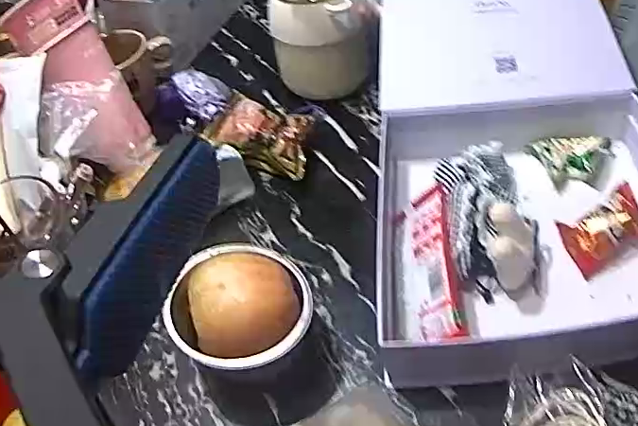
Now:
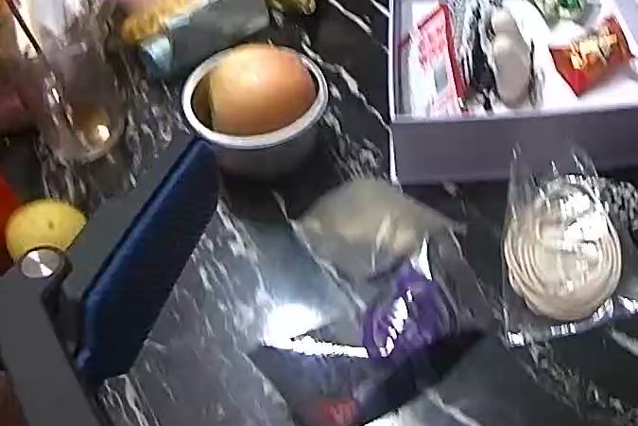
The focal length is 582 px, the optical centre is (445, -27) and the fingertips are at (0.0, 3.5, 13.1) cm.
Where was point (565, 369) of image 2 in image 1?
out of view
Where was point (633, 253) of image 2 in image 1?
out of view
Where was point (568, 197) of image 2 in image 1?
[568, 414]
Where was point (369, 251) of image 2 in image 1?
out of view
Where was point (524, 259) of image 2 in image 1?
out of view
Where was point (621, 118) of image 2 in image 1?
[629, 327]
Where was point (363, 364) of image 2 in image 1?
out of view
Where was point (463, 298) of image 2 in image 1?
out of view
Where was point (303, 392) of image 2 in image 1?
out of view
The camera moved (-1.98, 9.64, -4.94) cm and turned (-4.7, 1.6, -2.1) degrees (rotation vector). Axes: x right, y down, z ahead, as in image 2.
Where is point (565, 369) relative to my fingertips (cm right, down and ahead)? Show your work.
Match in image 1: out of view, so can't triangulate
Depth by eye ≈ 25.1 cm
Right of the camera ≈ 6.4 cm
Down from the camera ≈ 21.0 cm
From the fingertips = (right, down, depth) - fingertips = (6.4, 21.0, 25.1) - (0.0, 3.5, 13.1) = (6.4, 17.5, 12.0) cm
Would the fingertips close on that exact spot? no
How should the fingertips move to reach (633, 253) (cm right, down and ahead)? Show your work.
Match in image 1: out of view, so can't triangulate
Depth by eye ≈ 29.2 cm
Right of the camera ≈ 10.8 cm
Down from the camera ≈ 16.0 cm
From the fingertips = (right, down, depth) - fingertips = (10.8, 16.0, 29.2) - (0.0, 3.5, 13.1) = (10.8, 12.5, 16.1) cm
Would the fingertips close on that exact spot? no
